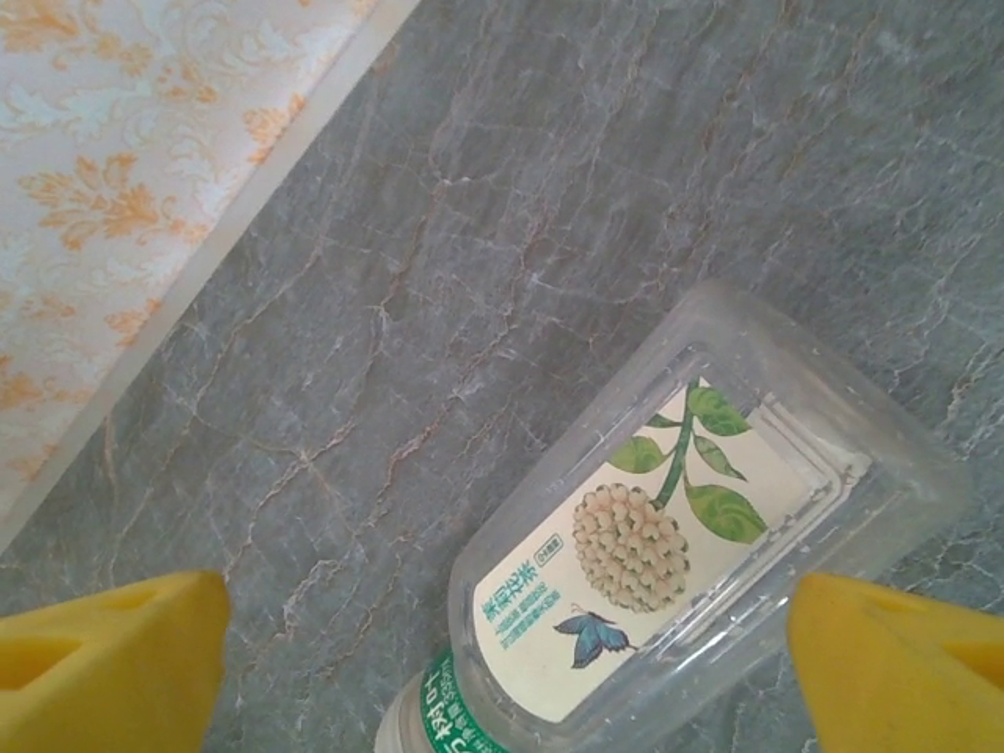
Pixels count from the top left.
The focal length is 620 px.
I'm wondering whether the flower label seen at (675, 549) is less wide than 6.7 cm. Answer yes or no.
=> yes
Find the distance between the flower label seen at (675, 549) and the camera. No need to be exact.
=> The depth is 11 cm.
